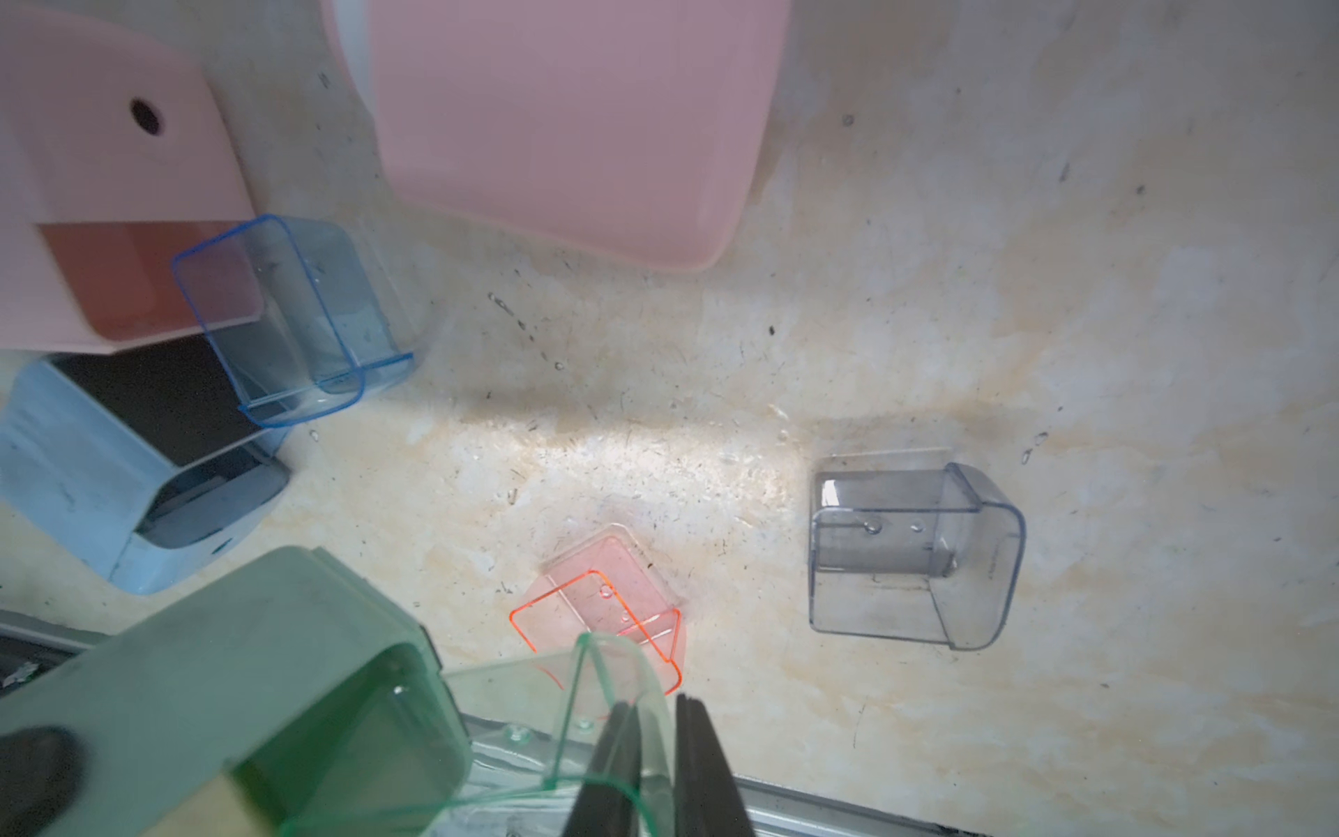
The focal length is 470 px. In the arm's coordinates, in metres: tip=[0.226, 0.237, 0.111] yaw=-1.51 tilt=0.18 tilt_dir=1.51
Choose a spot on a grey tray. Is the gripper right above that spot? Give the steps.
Grey tray: pixel (913, 558)
Spot straight below the gripper: (707, 471)
Offset right in the image ≈ 0.081 m
Offset up in the image ≈ -0.029 m
Image right, in the arm's axes = (cos(yaw), sin(yaw)) = (cos(-1.51), sin(-1.51)) = (0.061, -0.998)
Image up, in the arm's axes = (-sin(yaw), cos(yaw)) = (0.998, 0.061)
Move = offset right × image right + offset up × image up = 0.081 × (0.061, -0.998) + (-0.029) × (0.998, 0.061) = (-0.024, -0.083) m
New position = tip + move = (0.226, 0.237) + (-0.024, -0.083) = (0.202, 0.154) m
Distance to move = √((-0.024)² + (-0.083)²) = 0.086 m
Lined up (within 0.02 m)? 0.086 ≥ 0.02, so no
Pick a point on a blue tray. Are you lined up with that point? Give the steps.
Blue tray: pixel (289, 317)
Spot straight below the gripper: (707, 471)
Offset right in the image ≈ -0.160 m
Offset up in the image ≈ 0.051 m
Image right, in the arm's axes = (cos(yaw), sin(yaw)) = (cos(-1.51), sin(-1.51)) = (0.061, -0.998)
Image up, in the arm's axes = (-sin(yaw), cos(yaw)) = (0.998, 0.061)
Move = offset right × image right + offset up × image up = -0.160 × (0.061, -0.998) + 0.051 × (0.998, 0.061) = (0.041, 0.163) m
New position = tip + move = (0.226, 0.237) + (0.041, 0.163) = (0.267, 0.400) m
Distance to move = √(0.041² + 0.163²) = 0.168 m
Lined up (within 0.02 m)? 0.168 ≥ 0.02, so no
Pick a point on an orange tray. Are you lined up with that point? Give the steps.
Orange tray: pixel (601, 616)
Spot straight below the gripper: (707, 471)
Offset right in the image ≈ -0.047 m
Offset up in the image ≈ -0.076 m
Image right, in the arm's axes = (cos(yaw), sin(yaw)) = (cos(-1.51), sin(-1.51)) = (0.061, -0.998)
Image up, in the arm's axes = (-sin(yaw), cos(yaw)) = (0.998, 0.061)
Move = offset right × image right + offset up × image up = -0.047 × (0.061, -0.998) + (-0.076) × (0.998, 0.061) = (-0.079, 0.042) m
New position = tip + move = (0.226, 0.237) + (-0.079, 0.042) = (0.147, 0.279) m
Distance to move = √((-0.079)² + 0.042²) = 0.089 m
Lined up (within 0.02 m)? 0.089 ≥ 0.02, so no
